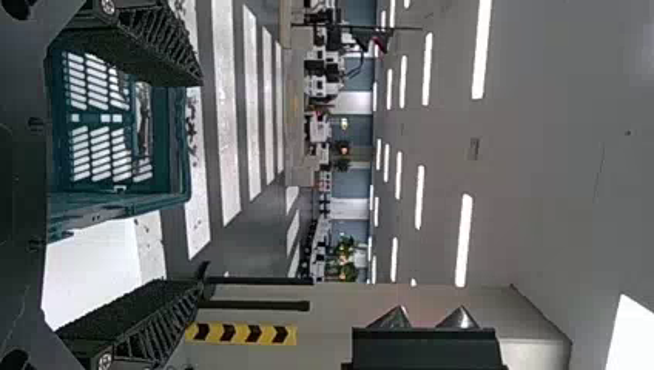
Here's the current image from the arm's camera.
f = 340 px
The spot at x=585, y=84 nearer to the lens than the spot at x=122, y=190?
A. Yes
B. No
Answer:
B
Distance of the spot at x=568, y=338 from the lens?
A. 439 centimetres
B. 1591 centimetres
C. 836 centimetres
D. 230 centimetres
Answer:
D
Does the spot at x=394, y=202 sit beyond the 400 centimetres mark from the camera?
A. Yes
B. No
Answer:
A
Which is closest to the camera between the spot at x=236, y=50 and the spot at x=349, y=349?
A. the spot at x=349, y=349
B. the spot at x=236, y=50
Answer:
A
